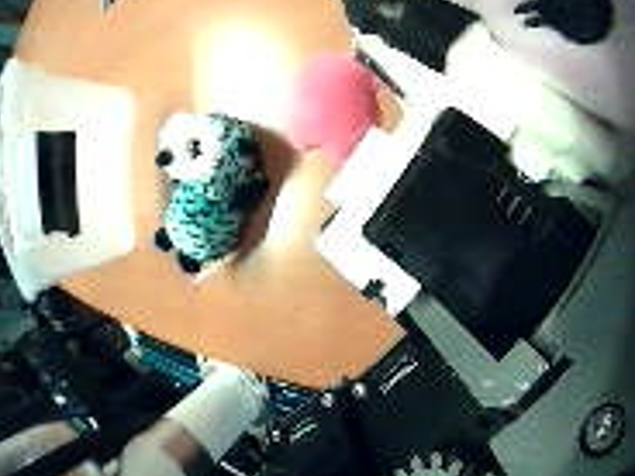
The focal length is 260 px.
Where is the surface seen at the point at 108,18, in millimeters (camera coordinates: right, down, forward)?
(-341, -384, 256)

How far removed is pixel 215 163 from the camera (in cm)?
17.2

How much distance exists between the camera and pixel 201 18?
0.685 feet

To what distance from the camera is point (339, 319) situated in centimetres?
24.0

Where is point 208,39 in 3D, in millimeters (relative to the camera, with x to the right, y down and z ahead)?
(-107, -213, 213)

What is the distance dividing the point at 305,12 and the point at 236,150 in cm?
14.1

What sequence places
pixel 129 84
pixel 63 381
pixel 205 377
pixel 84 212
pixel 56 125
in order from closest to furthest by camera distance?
pixel 56 125, pixel 84 212, pixel 129 84, pixel 205 377, pixel 63 381

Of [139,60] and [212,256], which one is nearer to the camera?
[212,256]

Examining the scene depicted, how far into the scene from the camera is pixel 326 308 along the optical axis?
24.3 cm

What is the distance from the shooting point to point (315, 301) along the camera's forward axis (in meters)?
0.245

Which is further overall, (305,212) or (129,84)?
(129,84)

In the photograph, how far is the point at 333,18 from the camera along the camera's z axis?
17.4 centimetres

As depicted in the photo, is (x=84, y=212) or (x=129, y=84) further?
(x=129, y=84)

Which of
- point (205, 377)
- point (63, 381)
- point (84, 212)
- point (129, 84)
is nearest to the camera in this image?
point (84, 212)

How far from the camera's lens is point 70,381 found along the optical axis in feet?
2.062

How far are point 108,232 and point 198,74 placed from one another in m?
0.239

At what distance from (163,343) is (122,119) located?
42.9 centimetres

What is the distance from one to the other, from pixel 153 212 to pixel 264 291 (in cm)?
19.1

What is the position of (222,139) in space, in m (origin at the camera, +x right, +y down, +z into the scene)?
(-0.069, -0.073, 0.175)

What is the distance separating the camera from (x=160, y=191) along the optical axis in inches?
11.35

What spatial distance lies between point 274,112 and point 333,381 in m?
0.274

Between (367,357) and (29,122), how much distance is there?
0.417 m

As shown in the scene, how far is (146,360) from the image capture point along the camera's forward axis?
498 mm
